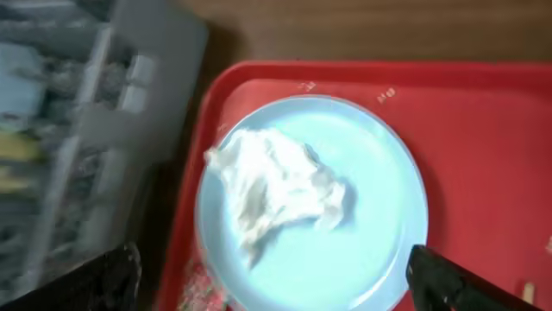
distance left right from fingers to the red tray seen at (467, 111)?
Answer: 140 mm to the right
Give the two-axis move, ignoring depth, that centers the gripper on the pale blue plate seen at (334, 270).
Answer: 47 mm to the right, 103 mm down
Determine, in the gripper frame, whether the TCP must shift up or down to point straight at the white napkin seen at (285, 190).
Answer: Down
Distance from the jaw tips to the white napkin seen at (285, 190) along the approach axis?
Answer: Approximately 141 mm
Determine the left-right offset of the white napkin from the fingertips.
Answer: 9 mm to the right
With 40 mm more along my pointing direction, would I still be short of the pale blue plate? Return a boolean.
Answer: True
